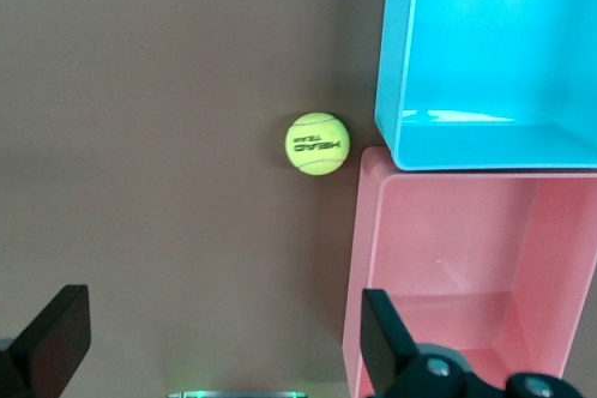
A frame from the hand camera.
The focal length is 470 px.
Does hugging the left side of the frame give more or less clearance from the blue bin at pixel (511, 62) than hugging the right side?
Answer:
more
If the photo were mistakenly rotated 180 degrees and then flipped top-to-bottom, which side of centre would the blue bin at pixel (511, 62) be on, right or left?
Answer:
left
